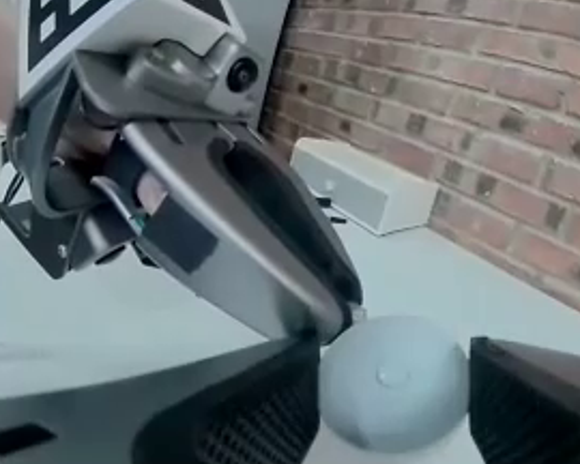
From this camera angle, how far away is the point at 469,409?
89mm

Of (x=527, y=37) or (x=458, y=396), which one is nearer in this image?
(x=458, y=396)

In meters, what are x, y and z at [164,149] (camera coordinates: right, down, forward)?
(-0.043, -0.027, 0.110)

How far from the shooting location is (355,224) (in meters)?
0.495

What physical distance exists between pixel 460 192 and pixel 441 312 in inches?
9.87

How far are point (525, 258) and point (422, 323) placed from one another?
434 mm

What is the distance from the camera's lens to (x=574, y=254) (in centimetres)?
34.5

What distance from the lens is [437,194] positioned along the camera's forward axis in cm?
52.0

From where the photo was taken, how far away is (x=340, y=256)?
5.86 inches

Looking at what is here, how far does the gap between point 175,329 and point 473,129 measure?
1.597 ft

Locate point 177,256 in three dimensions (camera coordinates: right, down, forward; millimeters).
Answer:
(-38, 9, 114)

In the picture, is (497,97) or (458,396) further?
(497,97)

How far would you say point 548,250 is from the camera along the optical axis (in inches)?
14.80

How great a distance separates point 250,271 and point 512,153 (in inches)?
18.38

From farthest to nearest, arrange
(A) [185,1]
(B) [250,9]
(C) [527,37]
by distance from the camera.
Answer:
(B) [250,9]
(C) [527,37]
(A) [185,1]

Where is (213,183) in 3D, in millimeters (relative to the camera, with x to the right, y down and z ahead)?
(-27, -16, 117)

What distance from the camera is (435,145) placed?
510 mm

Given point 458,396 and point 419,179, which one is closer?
point 458,396

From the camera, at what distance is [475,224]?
1.537ft

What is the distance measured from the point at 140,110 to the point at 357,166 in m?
0.451

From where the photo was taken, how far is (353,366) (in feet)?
0.333

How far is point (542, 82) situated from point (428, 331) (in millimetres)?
465

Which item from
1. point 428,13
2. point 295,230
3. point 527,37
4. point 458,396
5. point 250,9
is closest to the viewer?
point 458,396
